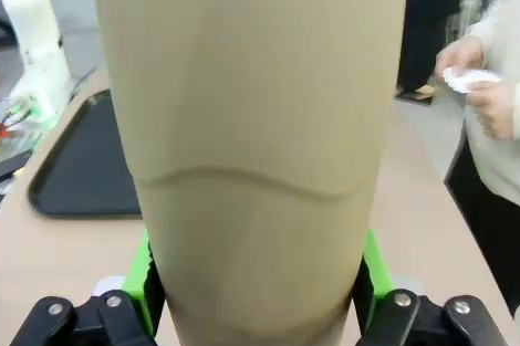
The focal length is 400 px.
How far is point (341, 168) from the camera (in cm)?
8.6
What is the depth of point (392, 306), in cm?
9.5
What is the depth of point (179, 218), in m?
0.093
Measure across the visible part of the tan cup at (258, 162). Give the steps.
Physical size ≈ 6.2 cm
Edge pixels: (127, 161), (379, 164)
Apparent size = sqrt((379 - 127)^2 + (164 - 161)^2) = 252 px
